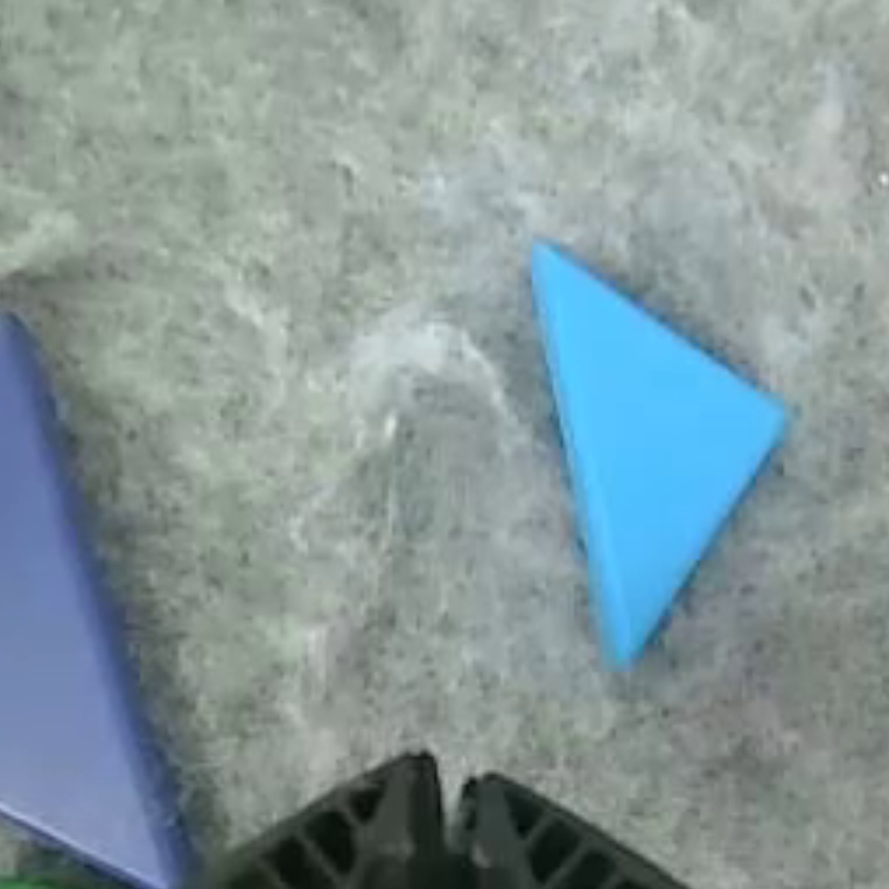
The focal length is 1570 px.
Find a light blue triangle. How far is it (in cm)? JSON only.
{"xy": [666, 435], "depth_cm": 17.5}
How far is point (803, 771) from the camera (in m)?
0.181
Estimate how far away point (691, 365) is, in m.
0.176
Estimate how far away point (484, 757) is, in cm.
17.9
